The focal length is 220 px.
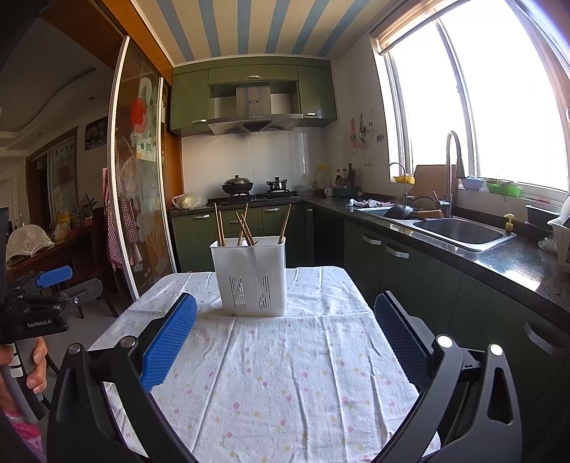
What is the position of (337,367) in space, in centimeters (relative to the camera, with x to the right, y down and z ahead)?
(8.4, 20.1, 28.5)

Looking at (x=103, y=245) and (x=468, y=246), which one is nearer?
(x=468, y=246)

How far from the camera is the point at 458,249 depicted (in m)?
0.464

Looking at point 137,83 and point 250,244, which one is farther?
point 137,83

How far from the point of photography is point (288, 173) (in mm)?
2525

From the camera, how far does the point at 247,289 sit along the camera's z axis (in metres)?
0.424

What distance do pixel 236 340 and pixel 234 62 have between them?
97.25 inches

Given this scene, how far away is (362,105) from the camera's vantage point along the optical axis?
5.440 ft

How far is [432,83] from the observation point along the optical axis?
93.5 centimetres

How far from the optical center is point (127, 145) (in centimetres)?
111.6

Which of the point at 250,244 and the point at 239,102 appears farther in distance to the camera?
the point at 239,102

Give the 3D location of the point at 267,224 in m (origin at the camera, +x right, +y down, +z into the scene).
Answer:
(-0.142, -0.102, 2.054)

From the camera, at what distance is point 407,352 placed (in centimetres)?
7.2

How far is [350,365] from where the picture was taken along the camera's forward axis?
28.6 centimetres

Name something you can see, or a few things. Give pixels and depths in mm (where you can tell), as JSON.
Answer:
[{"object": "glass sliding door", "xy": [139, 199]}, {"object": "sink", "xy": [463, 232], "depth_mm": 762}]

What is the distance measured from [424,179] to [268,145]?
1.801 m

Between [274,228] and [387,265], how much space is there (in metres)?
1.380

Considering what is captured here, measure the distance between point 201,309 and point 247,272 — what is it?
170 millimetres
